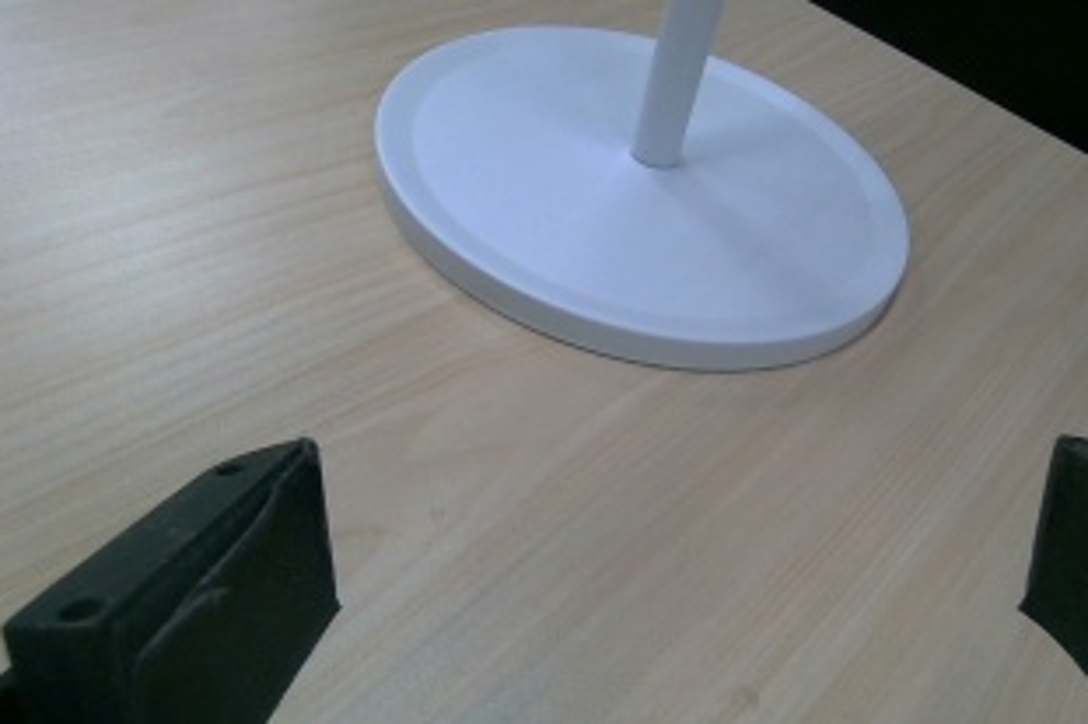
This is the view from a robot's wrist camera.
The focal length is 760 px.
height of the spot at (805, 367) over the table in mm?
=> Measured up from the table, the spot at (805, 367) is at 0 mm.
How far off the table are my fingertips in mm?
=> The tool tip's height over the table is 76 mm.
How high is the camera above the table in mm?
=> The lens's height over the table is 163 mm.
